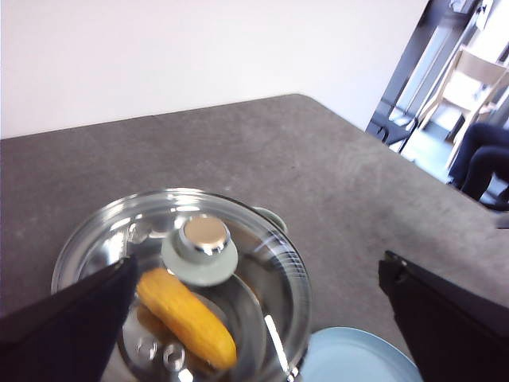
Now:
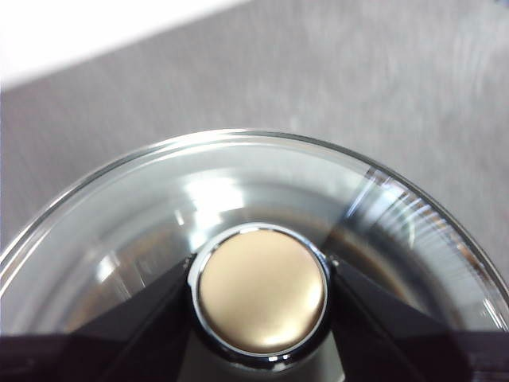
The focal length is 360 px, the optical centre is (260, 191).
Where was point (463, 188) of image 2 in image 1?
[333, 239]
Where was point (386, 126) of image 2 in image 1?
[289, 198]
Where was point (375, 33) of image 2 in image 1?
[289, 142]
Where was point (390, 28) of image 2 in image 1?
[298, 141]
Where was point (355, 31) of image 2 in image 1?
[275, 139]
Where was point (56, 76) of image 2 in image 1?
[55, 134]
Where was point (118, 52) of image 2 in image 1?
[104, 126]
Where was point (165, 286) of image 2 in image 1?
on the gripper
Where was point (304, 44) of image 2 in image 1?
[240, 142]
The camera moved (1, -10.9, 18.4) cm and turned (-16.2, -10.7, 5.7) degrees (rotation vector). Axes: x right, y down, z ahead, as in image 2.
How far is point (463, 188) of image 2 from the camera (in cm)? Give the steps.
In image 1: (333, 239)
Lens distortion: small
Without the rotation = (333, 239) rotated by (16.2, 10.7, -5.7) degrees = (407, 125)
Shift in y = 125 - 188 = -63 px
Pixels from centre = 125 - 191 = -66 px
Depth = (focal length * move down - pixels from centre * move ahead) / shift = (360 * (-10.9) - (-66) * 18.4) / (-63) = (-3924 - (-1214.4)) / (-63) = -2709.6 / (-63) = 43.0 cm
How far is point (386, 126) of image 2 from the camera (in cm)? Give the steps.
In image 1: (289, 198)
Lens distortion: small
Without the rotation = (289, 198) rotated by (16.2, 10.7, -5.7) degrees = (357, 86)
Shift in y = 86 - 126 = -40 px
Pixels from centre = 86 - 191 = -105 px
Depth = (focal length * move down - pixels from centre * move ahead) / shift = (360 * (-10.9) - (-105) * 18.4) / (-40) = (-3924 - (-1932)) / (-40) = -1992 / (-40) = 49.8 cm
